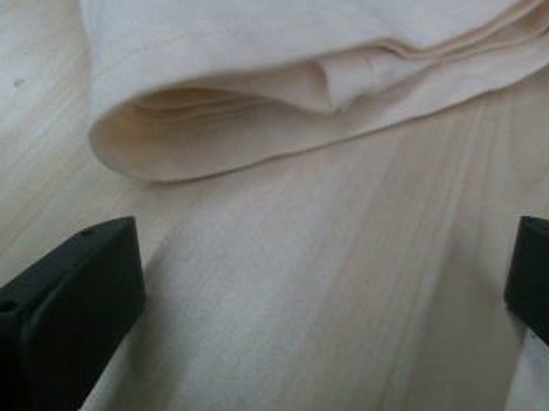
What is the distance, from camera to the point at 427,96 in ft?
0.402

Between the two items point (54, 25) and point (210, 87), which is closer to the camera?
point (210, 87)

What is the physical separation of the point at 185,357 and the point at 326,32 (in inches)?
3.69

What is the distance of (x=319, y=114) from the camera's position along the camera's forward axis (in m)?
0.118

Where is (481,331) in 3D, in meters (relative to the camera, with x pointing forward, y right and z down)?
(0.093, 0.052, 0.032)

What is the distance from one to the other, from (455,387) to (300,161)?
7.3 cm

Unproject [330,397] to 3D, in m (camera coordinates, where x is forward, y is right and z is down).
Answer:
(0.087, 0.013, 0.045)

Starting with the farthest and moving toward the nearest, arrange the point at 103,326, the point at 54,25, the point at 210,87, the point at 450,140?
the point at 54,25, the point at 450,140, the point at 210,87, the point at 103,326

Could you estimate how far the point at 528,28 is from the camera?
0.422 feet

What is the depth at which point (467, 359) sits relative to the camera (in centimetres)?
9.0

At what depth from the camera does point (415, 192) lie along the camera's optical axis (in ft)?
0.364

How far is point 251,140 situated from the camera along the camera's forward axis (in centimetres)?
11.9

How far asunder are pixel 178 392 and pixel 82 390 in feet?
0.093

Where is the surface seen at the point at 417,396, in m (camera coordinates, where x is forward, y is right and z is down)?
(0.087, 0.033, 0.045)

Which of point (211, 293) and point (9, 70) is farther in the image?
point (9, 70)

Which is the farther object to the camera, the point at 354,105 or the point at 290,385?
the point at 354,105

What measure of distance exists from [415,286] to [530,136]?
0.067 meters

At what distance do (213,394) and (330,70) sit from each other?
0.088 metres

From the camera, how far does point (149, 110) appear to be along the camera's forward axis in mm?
104

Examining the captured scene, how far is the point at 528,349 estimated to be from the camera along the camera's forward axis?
9.1cm

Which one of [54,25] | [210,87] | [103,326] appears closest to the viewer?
[103,326]

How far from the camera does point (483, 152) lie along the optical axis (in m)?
0.117

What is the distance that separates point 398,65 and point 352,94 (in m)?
0.020
